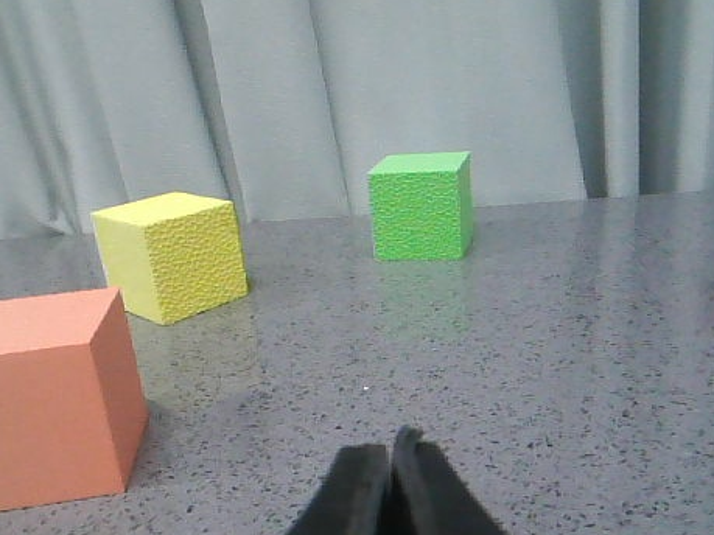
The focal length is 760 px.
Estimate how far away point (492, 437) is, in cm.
29.8
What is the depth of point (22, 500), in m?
0.280
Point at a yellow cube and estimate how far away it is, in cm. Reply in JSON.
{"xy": [170, 246], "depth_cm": 43.2}
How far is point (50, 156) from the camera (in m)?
0.656
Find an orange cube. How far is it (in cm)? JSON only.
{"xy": [28, 386], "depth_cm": 26.5}
